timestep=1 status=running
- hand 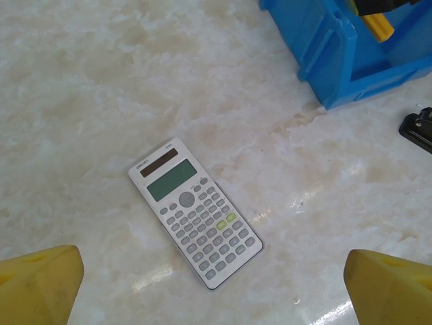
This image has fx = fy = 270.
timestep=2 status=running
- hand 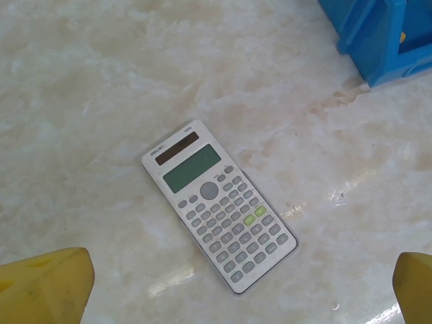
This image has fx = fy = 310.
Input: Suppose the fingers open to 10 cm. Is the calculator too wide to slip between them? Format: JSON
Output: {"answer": false}
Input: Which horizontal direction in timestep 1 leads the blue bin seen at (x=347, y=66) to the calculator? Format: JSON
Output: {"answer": "left"}
